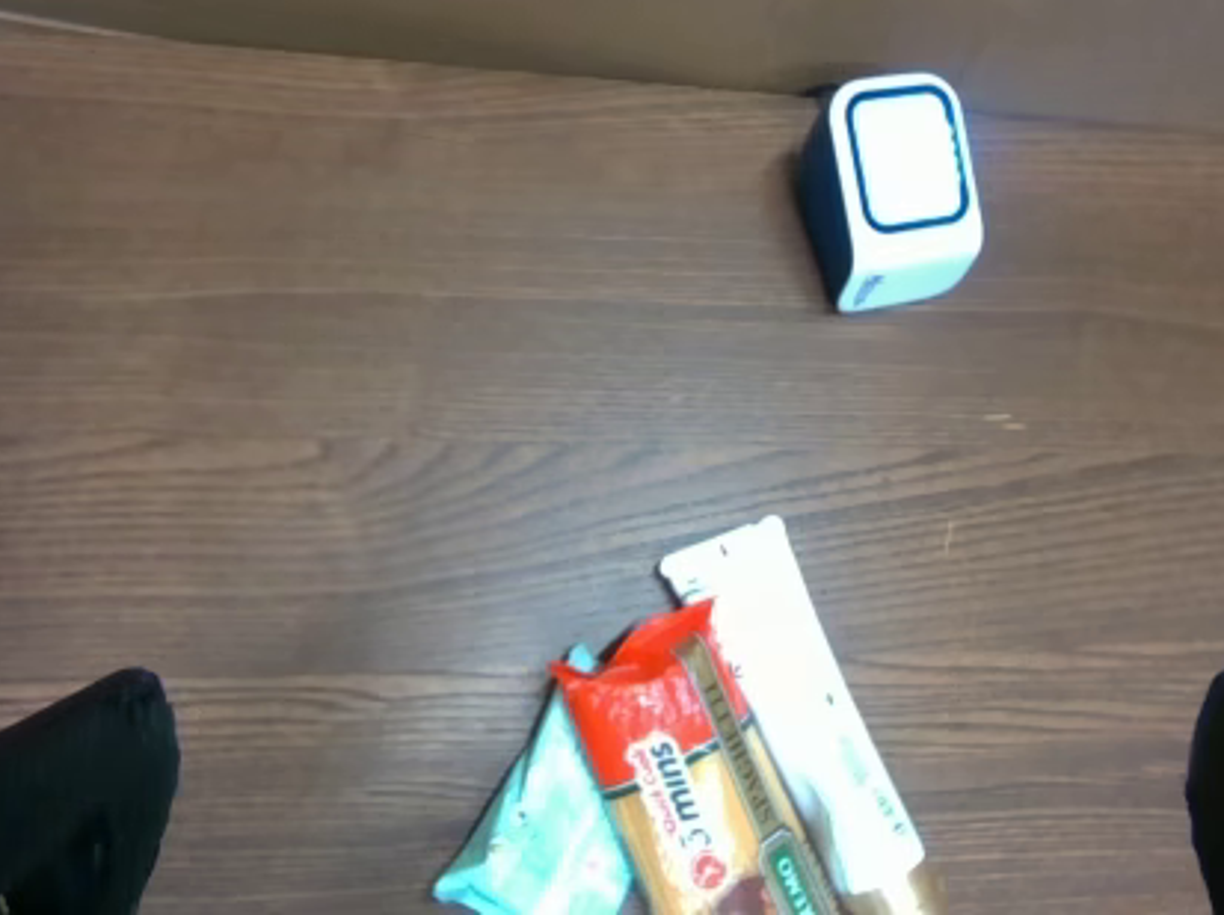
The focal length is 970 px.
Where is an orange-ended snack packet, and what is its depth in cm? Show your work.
Position in the image: (700, 809)
Edge pixels: (615, 819), (768, 755)
Apparent span = √((768 − 615)² + (819 − 755)²) = 166 px
Physical span ≈ 8.0 cm
Distance from the camera = focal length × physical span / apparent span = 970 × 8.0 / 166 = 46.7 cm
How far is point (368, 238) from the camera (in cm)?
57.1
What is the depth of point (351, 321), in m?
0.551
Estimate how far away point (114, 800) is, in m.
0.081
